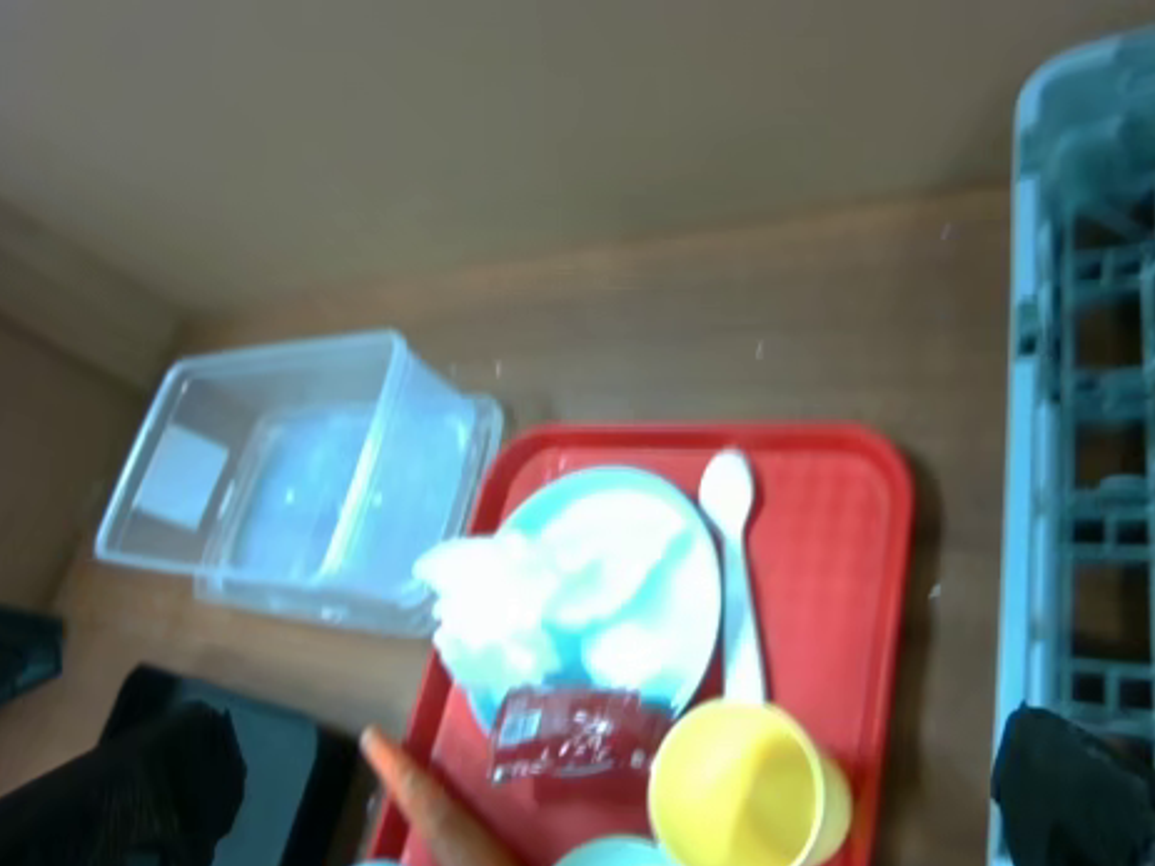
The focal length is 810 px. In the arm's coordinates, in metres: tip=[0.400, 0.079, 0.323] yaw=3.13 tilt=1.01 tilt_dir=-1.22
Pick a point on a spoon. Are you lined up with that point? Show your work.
Spoon: at (729, 477)
Where the gripper would land, going straight down: (983, 844)
Gap right in the image: about -0.105 m
Gap up in the image: about 0.198 m
Image right, in the arm's axes = (cos(yaw), sin(yaw)) = (cos(3.13), sin(3.13)) = (-1.000, 0.012)
Image up, in the arm's axes = (-sin(yaw), cos(yaw)) = (-0.012, -1.000)
Move = gap right * image right + gap up * image up = -0.105 * (-1.000, 0.012) + 0.198 * (-0.012, -1.000) = (0.103, -0.199) m
Target = tip + move = (0.400, 0.079) + (0.103, -0.199) = (0.503, -0.120) m
Length of the move = sqrt(0.103^2 + (-0.199)^2) = 0.224 m
Lined up (within 0.02 m)? 0.224 >= 0.02, so no
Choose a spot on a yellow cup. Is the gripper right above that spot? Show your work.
Yellow cup: at (752, 807)
Where the gripper would land, going straight down: (983, 844)
Gap right in the image: about -0.104 m
Gap up in the image: about 0.017 m
Image right, in the arm's axes = (cos(yaw), sin(yaw)) = (cos(3.13), sin(3.13)) = (-1.000, 0.012)
Image up, in the arm's axes = (-sin(yaw), cos(yaw)) = (-0.012, -1.000)
Move = gap right * image right + gap up * image up = -0.104 * (-1.000, 0.012) + 0.017 * (-0.012, -1.000) = (0.104, -0.018) m
Target = tip + move = (0.400, 0.079) + (0.104, -0.018) = (0.504, 0.061) m
Length of the move = sqrt(0.104^2 + (-0.018)^2) = 0.106 m
Lined up (within 0.02 m)? 0.106 >= 0.02, so no
